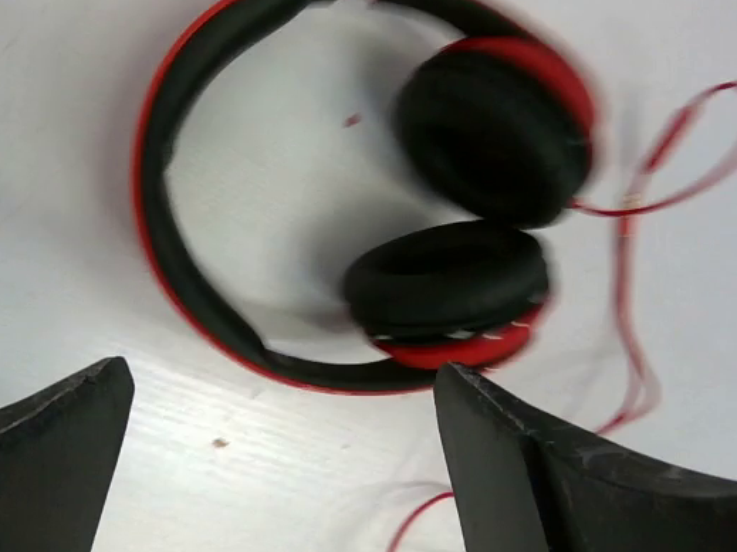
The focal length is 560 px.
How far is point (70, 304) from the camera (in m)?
0.23
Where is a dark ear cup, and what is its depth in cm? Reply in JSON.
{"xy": [489, 135], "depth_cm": 22.1}
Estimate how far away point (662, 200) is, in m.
0.36
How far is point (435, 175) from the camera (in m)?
0.26
